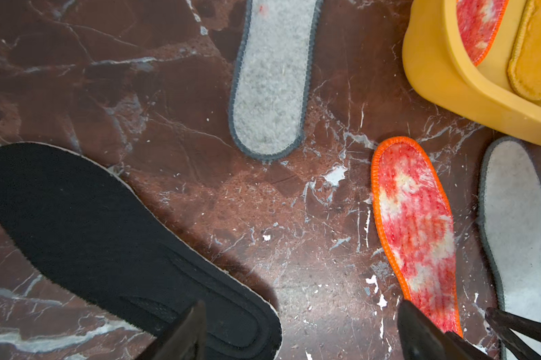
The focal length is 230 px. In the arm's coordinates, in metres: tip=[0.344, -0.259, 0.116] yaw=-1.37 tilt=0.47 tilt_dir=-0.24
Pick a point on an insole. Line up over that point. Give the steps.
Insole: at (76, 219)
Where the gripper would land: (277, 241)
Gap right in the picture ≈ -0.143 m
Gap up in the picture ≈ 0.024 m
Picture right, in the arm's axes = (cos(yaw), sin(yaw)) = (cos(-1.37), sin(-1.37)) = (0.199, -0.980)
Picture up, in the arm's axes = (-sin(yaw), cos(yaw)) = (0.980, 0.199)
Move = gap right × picture right + gap up × picture up = -0.143 × (0.199, -0.980) + 0.024 × (0.980, 0.199) = (-0.005, 0.145) m
Target = tip + move = (0.344, -0.259) + (-0.005, 0.145) = (0.339, -0.114) m
Length of the move = √((-0.005)² + 0.145²) = 0.145 m
Lined up already (within 0.02 m)? 0.145 ≥ 0.02, so no
